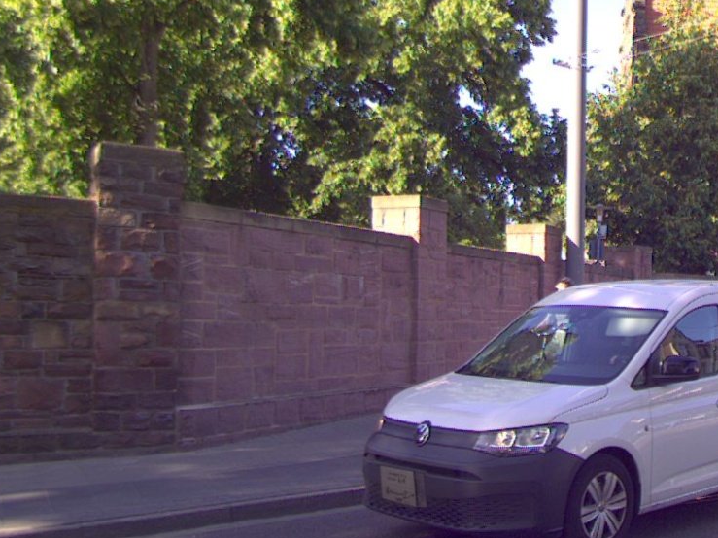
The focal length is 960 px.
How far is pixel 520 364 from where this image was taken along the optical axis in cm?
723

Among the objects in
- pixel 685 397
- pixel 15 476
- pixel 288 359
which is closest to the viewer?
pixel 685 397

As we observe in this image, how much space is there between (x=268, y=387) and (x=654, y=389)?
5.42 metres

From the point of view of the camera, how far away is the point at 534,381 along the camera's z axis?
6723 mm

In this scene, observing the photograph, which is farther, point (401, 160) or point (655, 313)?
point (401, 160)

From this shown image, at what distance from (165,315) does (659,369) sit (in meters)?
5.04

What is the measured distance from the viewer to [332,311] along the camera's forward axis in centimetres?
1175

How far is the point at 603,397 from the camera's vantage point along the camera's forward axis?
617cm

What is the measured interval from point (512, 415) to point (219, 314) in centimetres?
451

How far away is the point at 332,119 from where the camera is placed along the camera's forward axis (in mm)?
40668

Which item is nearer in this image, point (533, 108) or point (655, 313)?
point (655, 313)

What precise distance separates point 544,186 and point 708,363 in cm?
2783

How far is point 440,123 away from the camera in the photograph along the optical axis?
33282mm

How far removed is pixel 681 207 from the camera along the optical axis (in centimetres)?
2433

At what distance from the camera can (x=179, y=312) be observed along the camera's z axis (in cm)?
983

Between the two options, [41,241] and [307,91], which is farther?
[307,91]

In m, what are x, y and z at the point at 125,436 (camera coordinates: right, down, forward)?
(-2.09, 1.51, 9.59)

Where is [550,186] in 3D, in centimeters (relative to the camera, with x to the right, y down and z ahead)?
(686, -288, 3411)

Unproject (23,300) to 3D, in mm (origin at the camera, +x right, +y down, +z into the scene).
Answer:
(-2856, 286, 9362)

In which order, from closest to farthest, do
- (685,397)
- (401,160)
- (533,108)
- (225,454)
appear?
(685,397), (225,454), (401,160), (533,108)

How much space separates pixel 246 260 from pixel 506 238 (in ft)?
23.7

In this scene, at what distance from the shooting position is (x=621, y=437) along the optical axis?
6.04 meters

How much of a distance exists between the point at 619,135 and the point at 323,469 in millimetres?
19200
